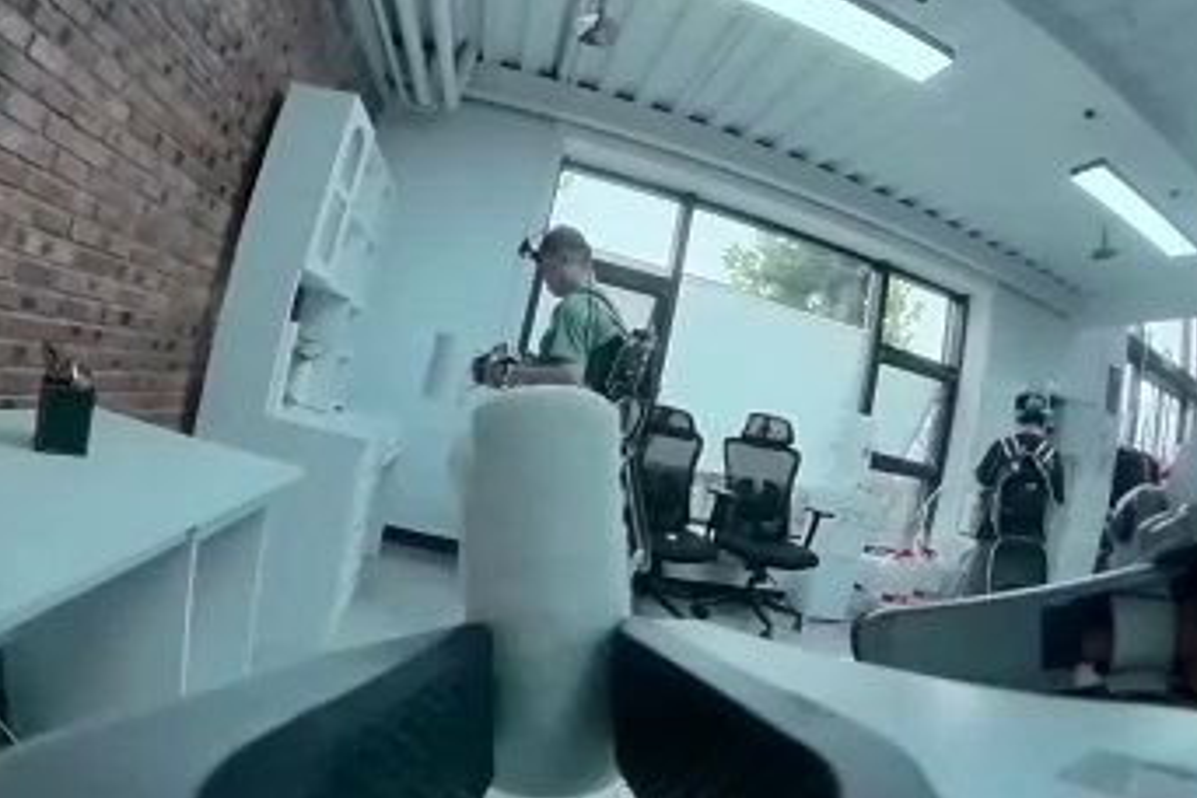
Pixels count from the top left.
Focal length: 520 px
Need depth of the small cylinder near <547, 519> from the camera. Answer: about 10.2 centimeters
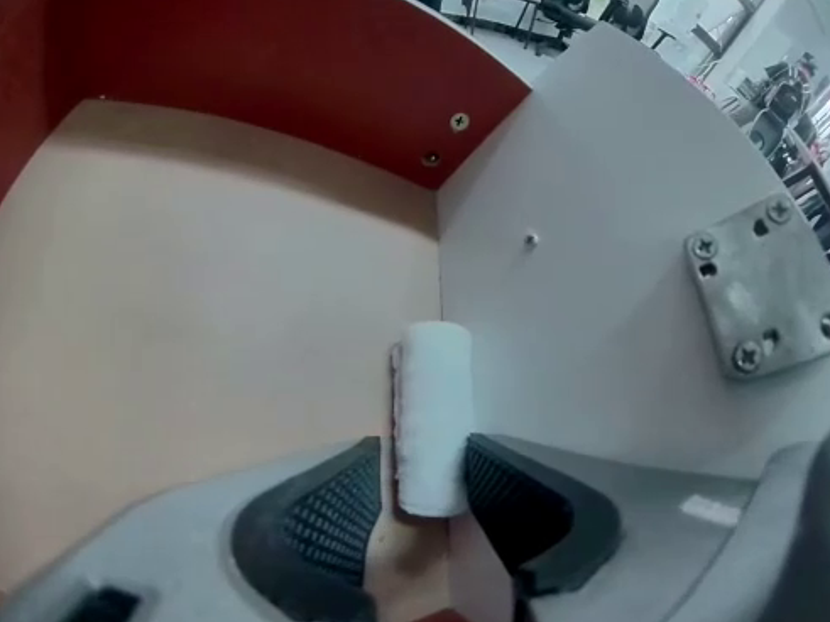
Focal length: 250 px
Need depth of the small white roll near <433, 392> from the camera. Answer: about 10.2 centimeters
